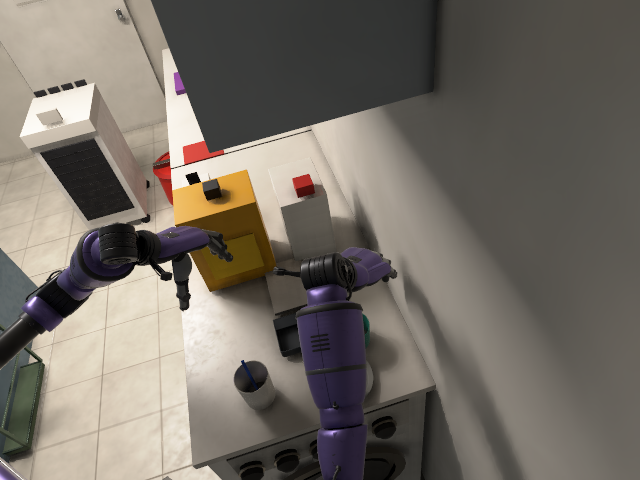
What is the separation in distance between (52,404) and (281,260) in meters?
1.77

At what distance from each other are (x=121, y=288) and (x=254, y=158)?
4.951 ft

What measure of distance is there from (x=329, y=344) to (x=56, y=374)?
2.44 metres

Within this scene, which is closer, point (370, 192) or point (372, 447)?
point (370, 192)

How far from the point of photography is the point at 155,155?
4.10 m

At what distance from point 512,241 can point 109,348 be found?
2.68m

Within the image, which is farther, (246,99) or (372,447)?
(372,447)

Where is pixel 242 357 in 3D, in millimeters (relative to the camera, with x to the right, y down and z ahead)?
(-249, 377, 1481)

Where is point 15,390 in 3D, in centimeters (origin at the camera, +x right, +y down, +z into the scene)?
(-170.0, 84.0, 257.8)

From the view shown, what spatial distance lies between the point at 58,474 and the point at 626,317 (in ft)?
8.72

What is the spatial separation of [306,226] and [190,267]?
0.48 metres

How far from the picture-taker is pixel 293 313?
152.7 cm

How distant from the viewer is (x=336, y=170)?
1946 millimetres

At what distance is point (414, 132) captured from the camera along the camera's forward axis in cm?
90.6

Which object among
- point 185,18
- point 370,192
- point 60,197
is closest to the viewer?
point 185,18

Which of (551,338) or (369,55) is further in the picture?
(369,55)

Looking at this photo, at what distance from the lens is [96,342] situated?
2.80 metres

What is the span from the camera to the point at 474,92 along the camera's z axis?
63.3 centimetres

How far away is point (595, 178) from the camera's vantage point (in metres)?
0.45

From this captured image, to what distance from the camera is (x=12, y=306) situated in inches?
109.29

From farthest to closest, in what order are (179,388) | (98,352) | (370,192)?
(98,352)
(179,388)
(370,192)

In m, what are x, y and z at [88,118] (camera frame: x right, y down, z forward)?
(-1.411, -0.741, 2.814)

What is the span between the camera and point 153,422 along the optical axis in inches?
94.62
